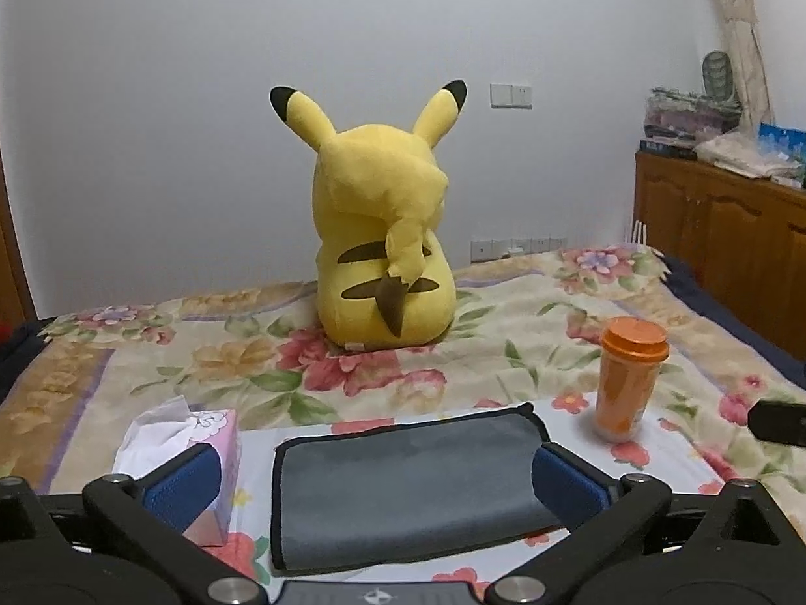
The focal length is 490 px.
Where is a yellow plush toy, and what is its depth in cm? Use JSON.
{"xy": [384, 274], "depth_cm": 74.1}
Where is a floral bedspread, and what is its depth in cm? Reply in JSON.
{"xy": [522, 338], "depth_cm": 80.2}
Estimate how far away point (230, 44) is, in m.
1.399
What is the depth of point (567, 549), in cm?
7.0
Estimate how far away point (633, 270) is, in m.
1.029
